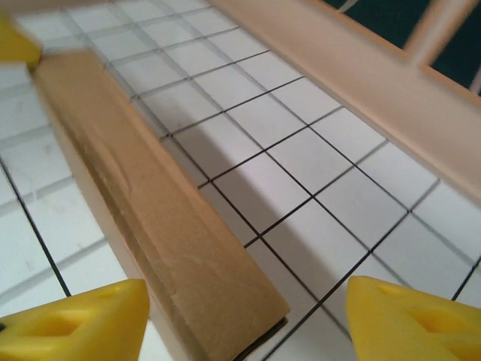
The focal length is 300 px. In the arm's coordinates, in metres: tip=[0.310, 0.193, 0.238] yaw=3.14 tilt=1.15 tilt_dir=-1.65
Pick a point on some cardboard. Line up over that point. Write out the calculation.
Cardboard: pixel (219, 304)
Where the gripper would land: (225, 337)
Error right in the picture: about -0.004 m
Error up in the picture: about 0.016 m
Picture right, in the arm's axes = (cos(yaw), sin(yaw)) = (cos(3.14), sin(3.14)) = (-1.000, 0.002)
Picture up, in the arm's axes = (-sin(yaw), cos(yaw)) = (-0.002, -1.000)
Move = error right * picture right + error up * picture up = -0.004 * (-1.000, 0.002) + 0.016 * (-0.002, -1.000) = (0.004, -0.016) m
Target = tip + move = (0.310, 0.193) + (0.004, -0.016) = (0.314, 0.177) m
Distance to move = sqrt(0.004^2 + (-0.016)^2) = 0.016 m
Lined up already (within 0.02 m)? 0.016 < 0.02, so yes
